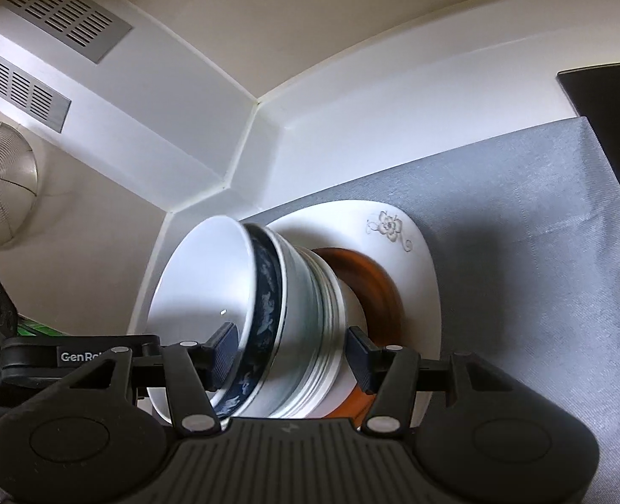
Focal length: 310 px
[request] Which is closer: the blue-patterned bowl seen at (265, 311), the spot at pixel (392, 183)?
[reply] blue-patterned bowl seen at (265, 311)
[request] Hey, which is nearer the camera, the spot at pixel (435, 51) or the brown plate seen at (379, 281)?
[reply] brown plate seen at (379, 281)
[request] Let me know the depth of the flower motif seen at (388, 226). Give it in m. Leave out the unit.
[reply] 0.208
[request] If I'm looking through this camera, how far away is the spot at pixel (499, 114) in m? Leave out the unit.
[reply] 0.217
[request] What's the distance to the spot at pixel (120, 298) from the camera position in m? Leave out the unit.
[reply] 0.368
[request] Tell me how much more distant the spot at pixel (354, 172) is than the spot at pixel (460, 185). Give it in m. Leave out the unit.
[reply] 0.085
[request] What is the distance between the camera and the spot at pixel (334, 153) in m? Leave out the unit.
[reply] 0.333
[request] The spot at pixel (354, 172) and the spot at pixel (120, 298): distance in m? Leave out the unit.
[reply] 0.338
